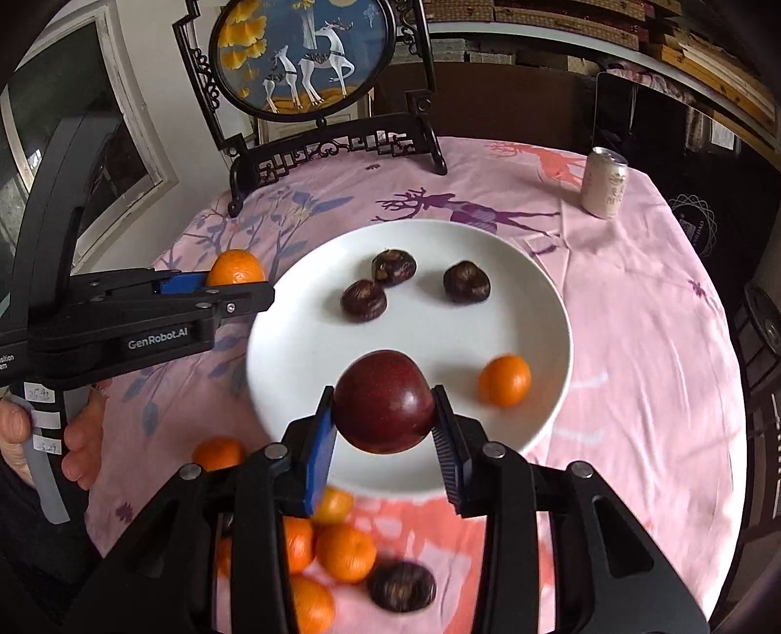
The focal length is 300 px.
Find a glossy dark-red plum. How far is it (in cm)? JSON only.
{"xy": [383, 400], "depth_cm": 9.6}
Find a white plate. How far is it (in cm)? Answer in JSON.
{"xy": [537, 312], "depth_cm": 22.1}
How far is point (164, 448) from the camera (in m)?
0.210
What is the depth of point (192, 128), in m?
0.956
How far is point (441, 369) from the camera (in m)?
0.223
